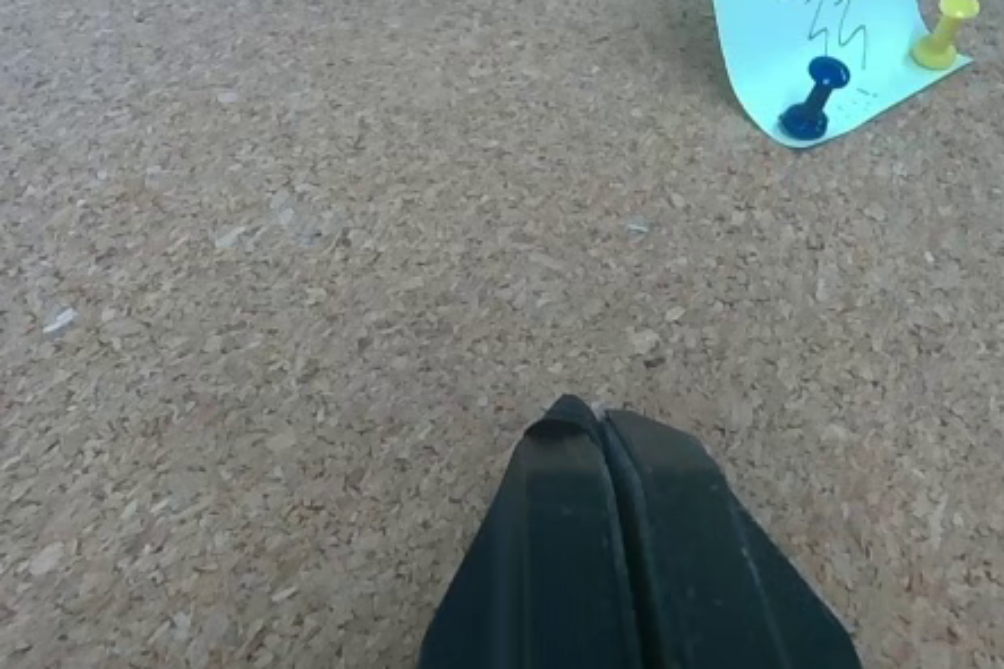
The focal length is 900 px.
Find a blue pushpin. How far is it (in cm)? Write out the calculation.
Location: (812, 100)
Opposite edges: (795, 139), (833, 57)
Span in the image = √((833 − 795)² + (139 − 57)²) = 90 px
Actual span ≈ 1.4 cm
Depth = focal length × actual span ÷ span in the image = 900 × 1.4 ÷ 90 = 14.0 cm
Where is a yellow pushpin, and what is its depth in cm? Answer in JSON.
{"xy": [946, 30], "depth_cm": 16.3}
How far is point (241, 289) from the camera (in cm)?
12.4
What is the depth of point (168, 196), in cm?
13.6
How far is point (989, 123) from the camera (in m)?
0.158
